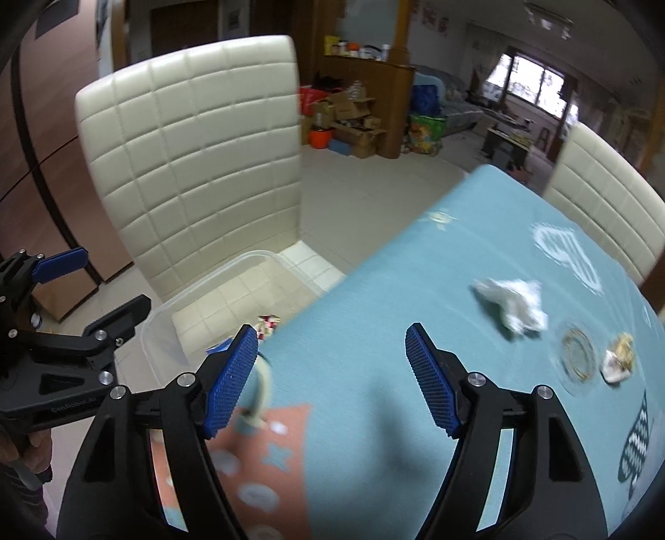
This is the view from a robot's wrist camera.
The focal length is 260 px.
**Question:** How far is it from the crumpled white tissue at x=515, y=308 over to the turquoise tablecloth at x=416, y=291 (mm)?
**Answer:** 90 mm

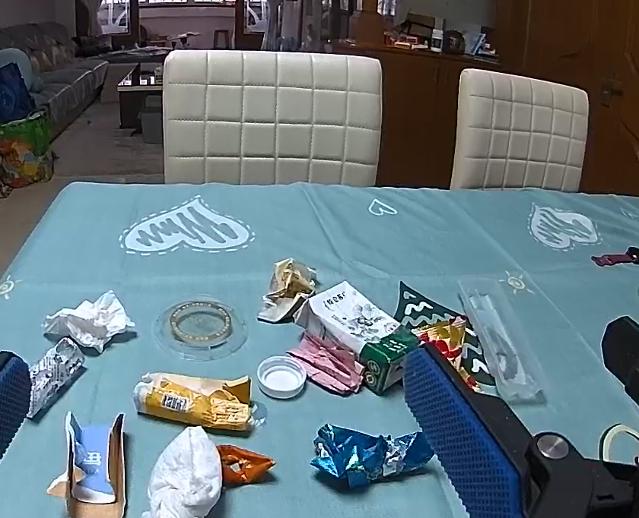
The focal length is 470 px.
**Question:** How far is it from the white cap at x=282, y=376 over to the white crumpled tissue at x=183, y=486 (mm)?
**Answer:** 149 mm

